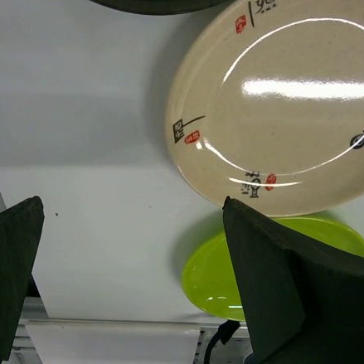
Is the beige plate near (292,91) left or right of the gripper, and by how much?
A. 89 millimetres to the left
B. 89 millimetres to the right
B
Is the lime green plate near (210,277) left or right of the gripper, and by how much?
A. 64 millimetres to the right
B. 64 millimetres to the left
A
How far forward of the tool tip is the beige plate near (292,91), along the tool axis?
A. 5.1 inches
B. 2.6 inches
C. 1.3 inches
B
